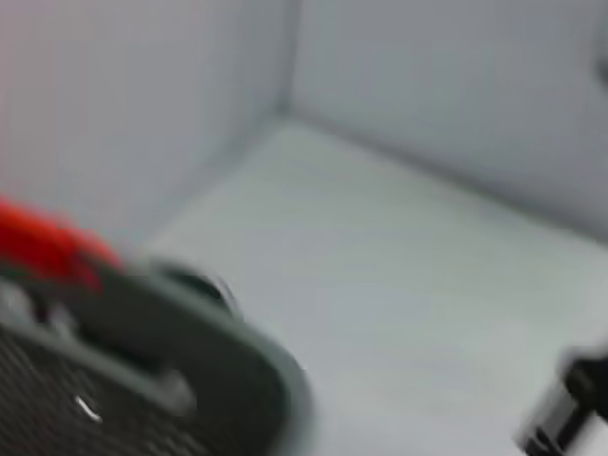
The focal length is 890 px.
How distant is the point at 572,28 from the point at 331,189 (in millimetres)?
237

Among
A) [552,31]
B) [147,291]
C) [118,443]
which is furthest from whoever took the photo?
[552,31]

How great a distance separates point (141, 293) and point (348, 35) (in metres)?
0.468

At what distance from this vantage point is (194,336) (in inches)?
14.80

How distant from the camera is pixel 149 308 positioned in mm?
381

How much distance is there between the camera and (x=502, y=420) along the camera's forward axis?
602mm

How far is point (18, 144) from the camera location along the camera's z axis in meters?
0.543

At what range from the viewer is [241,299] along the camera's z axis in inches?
25.71

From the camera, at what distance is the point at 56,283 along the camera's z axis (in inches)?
15.77

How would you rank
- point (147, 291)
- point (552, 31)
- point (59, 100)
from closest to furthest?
point (147, 291)
point (59, 100)
point (552, 31)

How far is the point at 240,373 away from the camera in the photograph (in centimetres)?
37.0

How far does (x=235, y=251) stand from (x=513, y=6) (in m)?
0.298

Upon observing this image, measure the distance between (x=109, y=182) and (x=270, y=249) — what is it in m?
0.134

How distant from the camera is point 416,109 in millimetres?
803

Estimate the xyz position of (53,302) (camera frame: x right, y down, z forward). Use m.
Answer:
(-0.112, 0.034, 0.407)

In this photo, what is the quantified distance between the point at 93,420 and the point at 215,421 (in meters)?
0.077

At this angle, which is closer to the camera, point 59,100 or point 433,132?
point 59,100

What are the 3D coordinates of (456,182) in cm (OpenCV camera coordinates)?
(13.9, -4.2, 81.3)

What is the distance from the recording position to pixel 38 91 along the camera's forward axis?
54.1cm

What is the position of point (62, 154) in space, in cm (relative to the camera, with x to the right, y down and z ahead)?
(-15.6, -4.8, 58.6)

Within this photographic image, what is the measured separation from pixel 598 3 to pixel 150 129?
358 mm

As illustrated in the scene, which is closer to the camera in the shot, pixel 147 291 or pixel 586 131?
pixel 147 291

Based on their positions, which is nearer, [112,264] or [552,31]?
[112,264]
